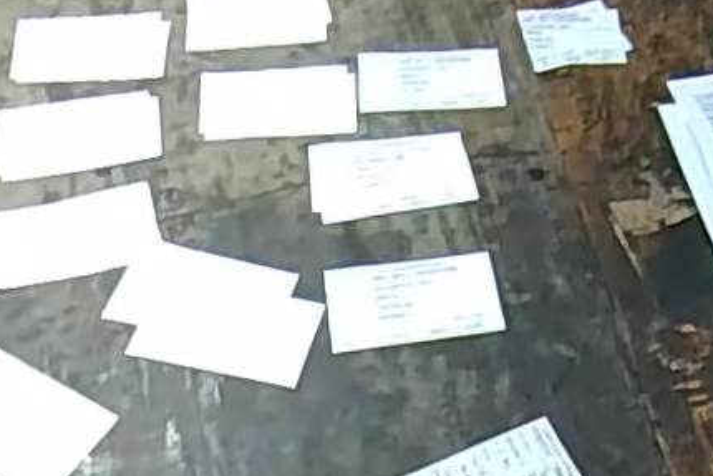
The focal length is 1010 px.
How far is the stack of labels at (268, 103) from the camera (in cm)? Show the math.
Edge pixels: (198, 108), (356, 99)
Actual size ≈ 9.7 cm
Size in the image = sqrt((356 - 198)^2 + (108 - 99)^2) = 158 px
Distance = focal length * actual size / size in the image = 1010 * 9.7 / 158 = 62.0 cm
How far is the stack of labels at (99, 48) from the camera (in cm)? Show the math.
Edge pixels: (11, 53), (168, 45)
Actual size ≈ 10.0 cm
Size in the image = sqrt((168 - 11)^2 + (53 - 45)^2) = 157 px
Distance = focal length * actual size / size in the image = 1010 * 10.0 / 157 = 64.3 cm
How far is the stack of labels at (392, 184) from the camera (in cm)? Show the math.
Edge pixels: (309, 186), (470, 163)
Actual size ≈ 9.4 cm
Size in the image = sqrt((470 - 309)^2 + (186 - 163)^2) = 163 px
Distance = focal length * actual size / size in the image = 1010 * 9.4 / 163 = 58.2 cm
